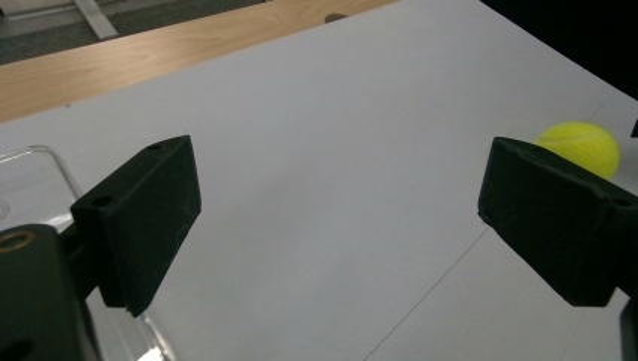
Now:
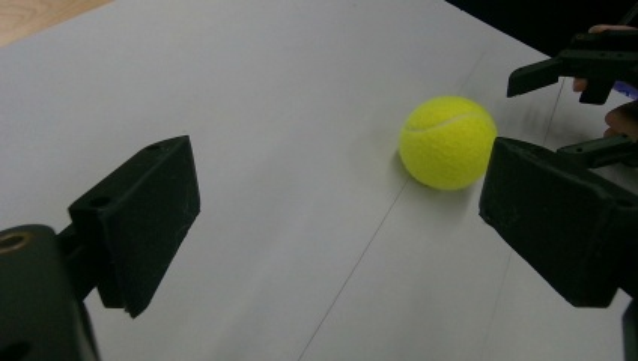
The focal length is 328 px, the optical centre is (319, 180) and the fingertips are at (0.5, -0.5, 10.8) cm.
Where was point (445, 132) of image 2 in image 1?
[577, 144]
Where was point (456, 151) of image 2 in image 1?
[584, 158]
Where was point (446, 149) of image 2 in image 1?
[576, 156]
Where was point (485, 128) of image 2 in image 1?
[611, 146]
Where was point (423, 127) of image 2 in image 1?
[558, 139]
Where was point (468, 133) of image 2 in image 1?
[597, 147]
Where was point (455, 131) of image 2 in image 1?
[586, 145]
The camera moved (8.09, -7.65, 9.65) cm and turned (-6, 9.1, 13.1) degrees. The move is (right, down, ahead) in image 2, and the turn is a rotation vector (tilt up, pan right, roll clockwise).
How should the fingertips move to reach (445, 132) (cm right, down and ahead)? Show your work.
In image 1: (577, 144)
Lens distortion: small
Corrected for the turn = (577, 144) rotated by (6, -9.1, -13.1) degrees = (490, 66)
Disparity in y = 66 - 132 = -66 px
Pixels from centre = 66 - 180 = -114 px
Depth = (focal length * move down - pixels from centre * move ahead) / disparity = (328 * (-7.65) - (-114) * 9.65) / (-66) = (-2509.2 - (-1100.1)) / (-66) = -1409.1 / (-66) = 21.3 cm
Right of the camera = (x - centre x) * depth / focal length = (445 - 319) * 21.3 / 328 = 8.2 cm
Down from the camera = (y - centre y) * depth / focal length = (132 - 180) * 21.3 / 328 = -3.1 cm
From the fingertips = (right, down, depth) - fingertips = (8.2, -3.1, 21.3) - (0.5, -0.5, 10.8) = (7.7, -2.6, 10.5) cm
If I closed now, would that point be between the fingertips? no
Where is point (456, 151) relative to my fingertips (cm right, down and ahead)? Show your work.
In image 1: (584, 158)
Lens distortion: small
Corrected for the turn = (584, 158) rotated by (6, -9.1, -13.1) degrees = (498, 78)
Disparity in y = 78 - 151 = -73 px
Pixels from centre = 78 - 180 = -102 px
Depth = (focal length * move down - pixels from centre * move ahead) / disparity = (328 * (-7.65) - (-102) * 9.65) / (-73) = (-2509.2 - (-984.3)) / (-73) = -1524.9 / (-73) = 20.9 cm
Right of the camera = (x - centre x) * depth / focal length = (456 - 319) * 20.9 / 328 = 8.7 cm
Down from the camera = (y - centre y) * depth / focal length = (151 - 180) * 20.9 / 328 = -1.8 cm
From the fingertips = (right, down, depth) - fingertips = (8.7, -1.8, 20.9) - (0.5, -0.5, 10.8) = (8.2, -1.3, 10.1) cm
If I closed now, would that point be between the fingertips? no
